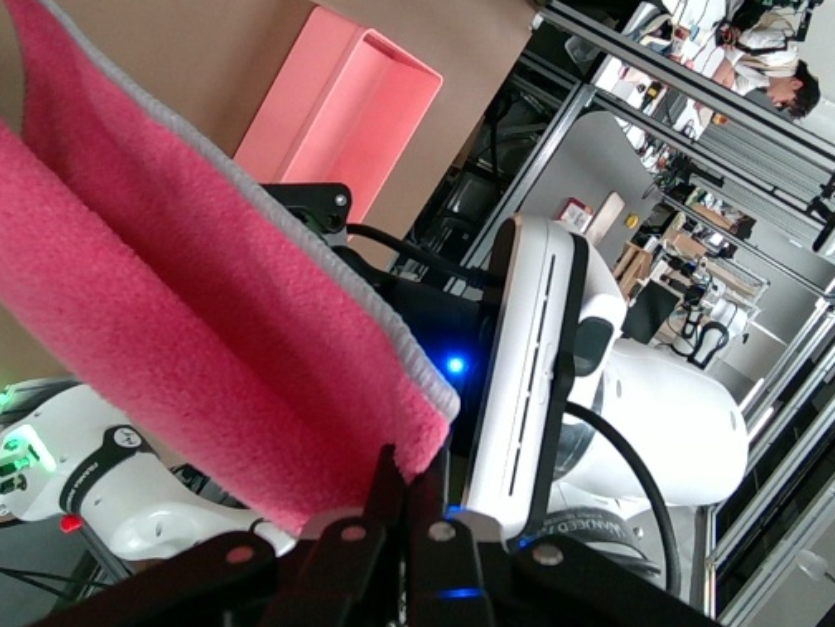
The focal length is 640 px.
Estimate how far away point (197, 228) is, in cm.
18.6
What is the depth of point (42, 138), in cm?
20.1
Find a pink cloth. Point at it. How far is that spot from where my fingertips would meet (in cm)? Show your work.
Where the fingertips would meet: at (412, 482), depth ~ 16.4 cm
Pink cloth: at (176, 289), depth ~ 18.9 cm
Forward = object depth - fingertip depth = 18.9 - 16.4 = 2.5 cm
Right of the fingertips ~ -7.1 cm
Down from the fingertips ~ -4.8 cm
Distance = sqrt(forward**2 + right**2 + down**2) = sqrt(2.5**2 + (-7.1)**2 + (-4.8)**2) = 8.9 cm
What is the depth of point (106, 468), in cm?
78.7
